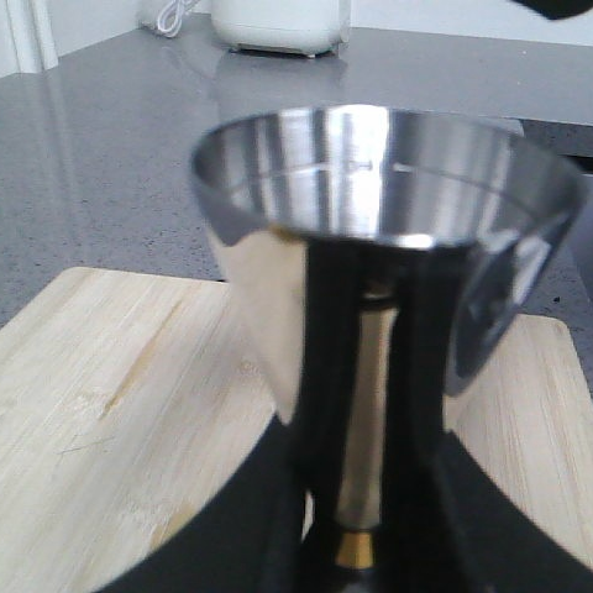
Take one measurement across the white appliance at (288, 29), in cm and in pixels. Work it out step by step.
Real span: about 20.9 cm
Edge pixels: (214, 29), (349, 29)
Span in the image = 349 - 214 = 135 px
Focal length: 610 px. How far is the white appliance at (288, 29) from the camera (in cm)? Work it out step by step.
Depth = focal length * real span / span in the image = 610 * 20.9 / 135 = 94.4 cm
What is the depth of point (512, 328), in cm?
32.3
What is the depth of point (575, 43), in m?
1.23
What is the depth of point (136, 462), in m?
0.23
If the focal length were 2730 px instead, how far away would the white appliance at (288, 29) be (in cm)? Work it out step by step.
Depth = focal length * real span / span in the image = 2730 * 20.9 / 135 = 422.6 cm
